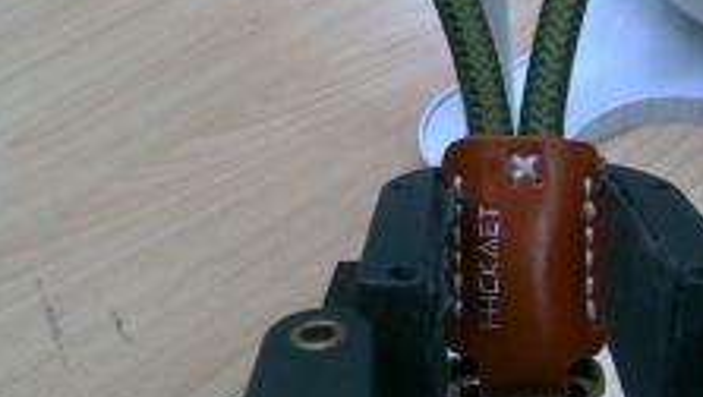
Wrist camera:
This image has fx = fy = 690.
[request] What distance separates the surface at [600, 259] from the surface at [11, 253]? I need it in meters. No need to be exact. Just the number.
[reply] 0.27
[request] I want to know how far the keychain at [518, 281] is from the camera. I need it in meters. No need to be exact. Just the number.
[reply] 0.09
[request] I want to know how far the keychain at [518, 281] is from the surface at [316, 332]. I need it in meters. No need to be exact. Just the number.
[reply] 0.03
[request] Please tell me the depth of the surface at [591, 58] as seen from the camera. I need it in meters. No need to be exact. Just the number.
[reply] 0.28
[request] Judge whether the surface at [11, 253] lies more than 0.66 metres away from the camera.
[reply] no
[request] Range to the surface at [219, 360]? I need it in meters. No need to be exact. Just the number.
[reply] 0.25
